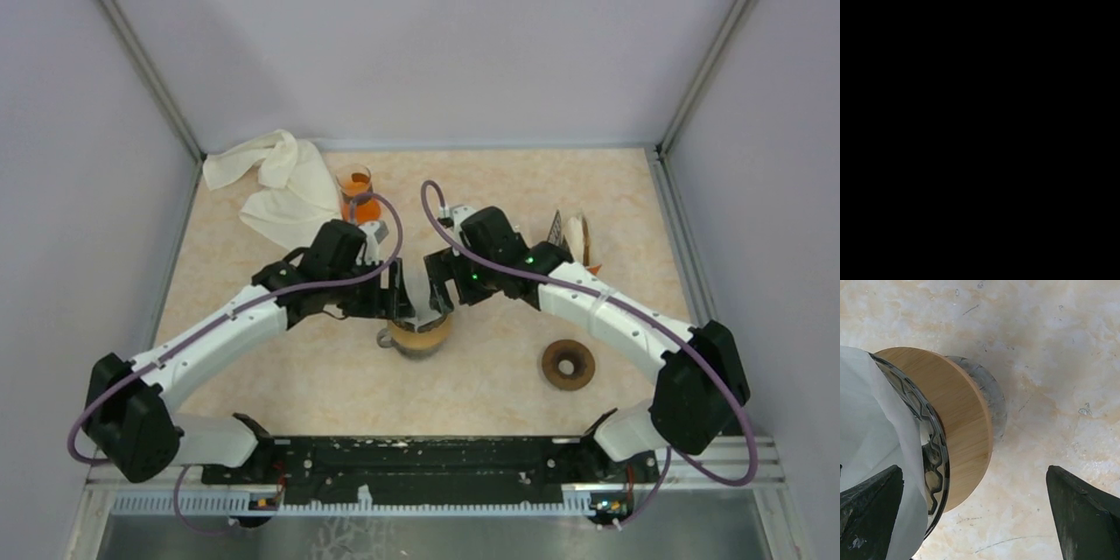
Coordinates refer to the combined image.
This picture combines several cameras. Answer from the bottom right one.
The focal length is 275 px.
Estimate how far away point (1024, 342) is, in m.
0.259
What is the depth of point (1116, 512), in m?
0.083
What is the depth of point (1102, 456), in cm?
25.9
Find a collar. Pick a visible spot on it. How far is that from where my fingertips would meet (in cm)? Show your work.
Where the fingertips would meet: pixel (976, 470), depth ≈ 14.9 cm
Collar: pixel (964, 414), depth ≈ 17.3 cm
Forward = object depth - fingertip depth = 17.3 - 14.9 = 2.4 cm
Right of the fingertips ≈ -0.8 cm
Down from the fingertips ≈ -3.2 cm
Straight-line distance = √(forward² + right² + down²) = √(2.4² + (-0.8)² + (-3.2)²) = 4.1 cm
